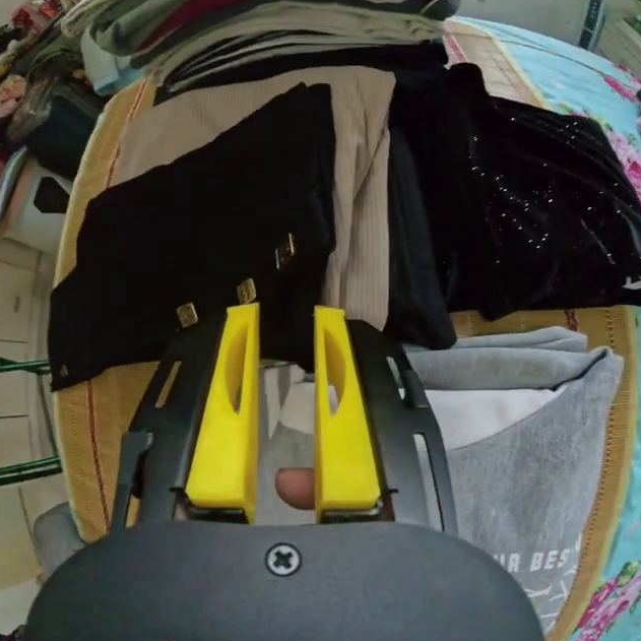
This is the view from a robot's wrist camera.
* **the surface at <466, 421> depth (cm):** 25.7
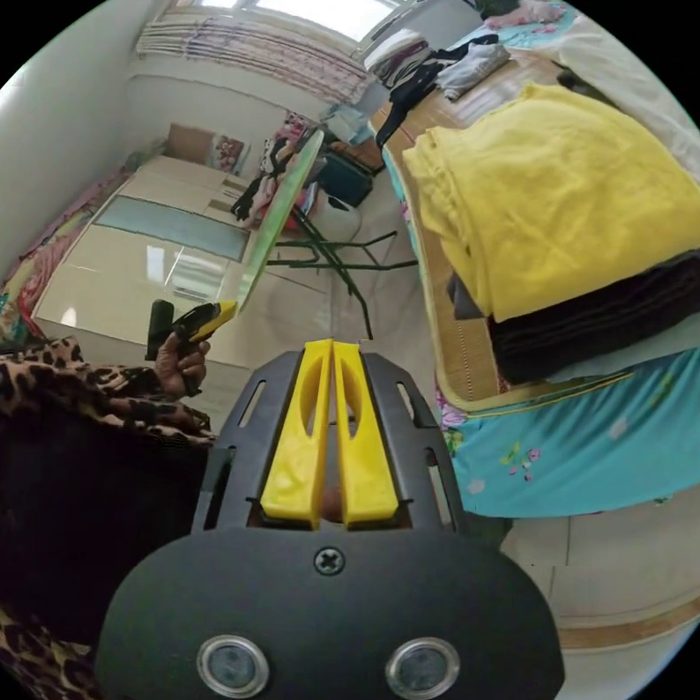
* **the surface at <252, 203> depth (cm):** 201.0
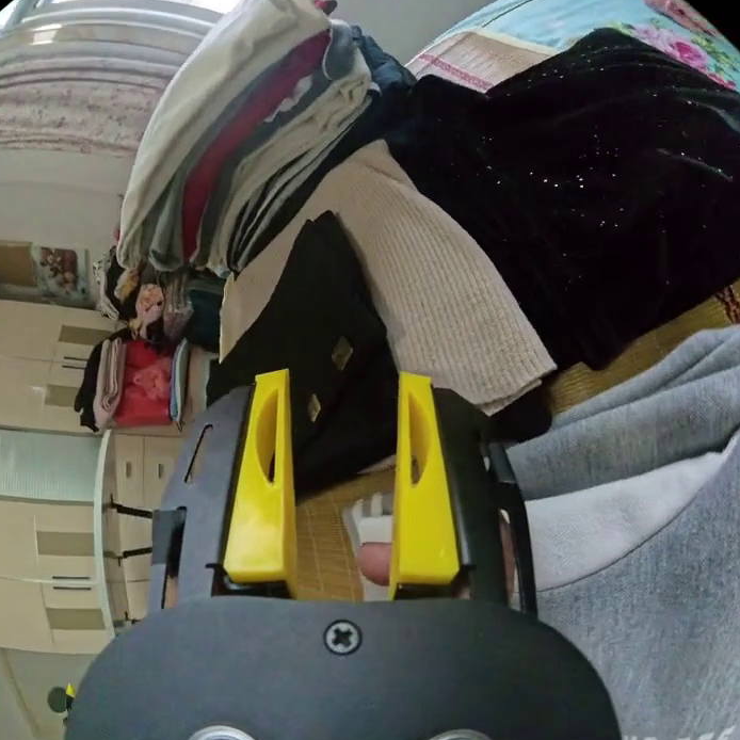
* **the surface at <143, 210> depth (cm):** 33.9
